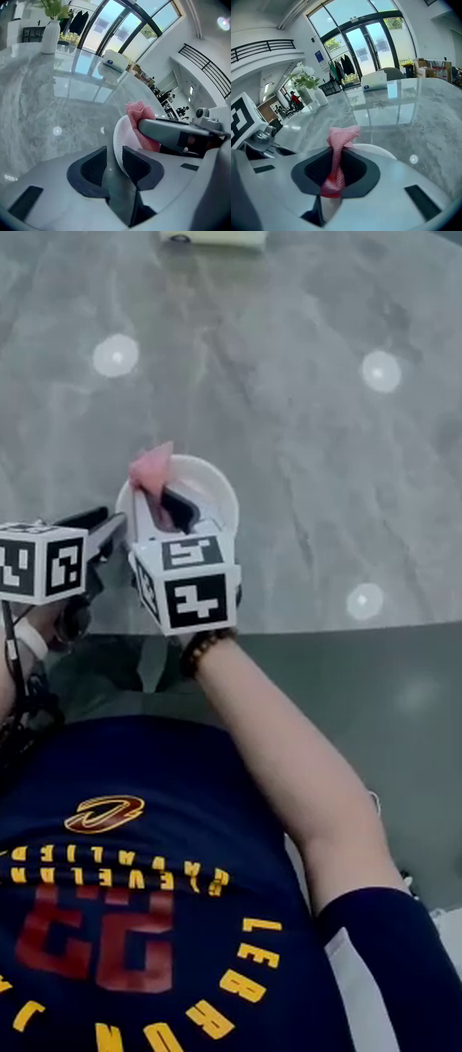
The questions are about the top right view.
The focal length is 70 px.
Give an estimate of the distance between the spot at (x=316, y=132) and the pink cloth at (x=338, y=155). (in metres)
About 0.169m.
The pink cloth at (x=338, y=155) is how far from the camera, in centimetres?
About 9.3cm.
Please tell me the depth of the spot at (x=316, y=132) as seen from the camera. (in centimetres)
About 22.9cm.
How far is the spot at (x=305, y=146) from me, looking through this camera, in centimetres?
About 18.6cm.
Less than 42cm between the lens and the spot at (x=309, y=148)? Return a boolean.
True
